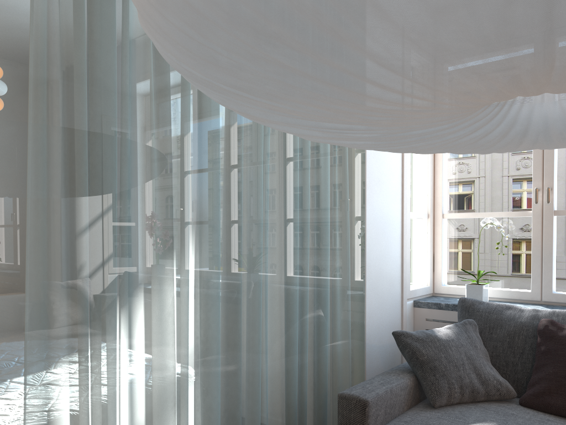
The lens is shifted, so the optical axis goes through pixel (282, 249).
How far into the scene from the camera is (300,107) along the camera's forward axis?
2.82ft

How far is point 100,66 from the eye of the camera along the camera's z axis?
1.47m

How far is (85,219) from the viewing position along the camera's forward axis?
1.44 meters

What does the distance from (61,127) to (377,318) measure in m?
2.01

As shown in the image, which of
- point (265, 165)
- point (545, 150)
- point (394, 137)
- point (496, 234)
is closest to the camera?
point (394, 137)

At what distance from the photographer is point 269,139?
207 centimetres

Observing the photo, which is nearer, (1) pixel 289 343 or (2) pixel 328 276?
(1) pixel 289 343

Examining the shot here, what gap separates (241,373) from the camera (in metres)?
1.96

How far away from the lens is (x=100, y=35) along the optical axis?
1.47m

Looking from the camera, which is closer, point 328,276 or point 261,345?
point 261,345

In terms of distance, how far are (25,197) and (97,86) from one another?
0.41 m

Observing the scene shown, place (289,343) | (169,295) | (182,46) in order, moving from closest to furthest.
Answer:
(182,46), (169,295), (289,343)

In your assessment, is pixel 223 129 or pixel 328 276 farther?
pixel 328 276

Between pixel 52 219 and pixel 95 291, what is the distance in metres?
0.25

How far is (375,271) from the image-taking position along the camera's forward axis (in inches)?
110

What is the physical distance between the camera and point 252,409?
202cm

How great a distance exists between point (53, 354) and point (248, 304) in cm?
80

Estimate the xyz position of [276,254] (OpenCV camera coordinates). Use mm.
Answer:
(-30, 22, 2119)

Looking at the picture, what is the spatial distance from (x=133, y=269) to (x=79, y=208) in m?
0.26

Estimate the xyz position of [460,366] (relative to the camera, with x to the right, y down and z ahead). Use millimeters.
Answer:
(853, 562, 2346)

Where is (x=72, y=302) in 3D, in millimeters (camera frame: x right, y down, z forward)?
(-609, 155, 1412)

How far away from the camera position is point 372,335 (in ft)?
9.17

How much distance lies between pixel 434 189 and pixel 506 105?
2544mm
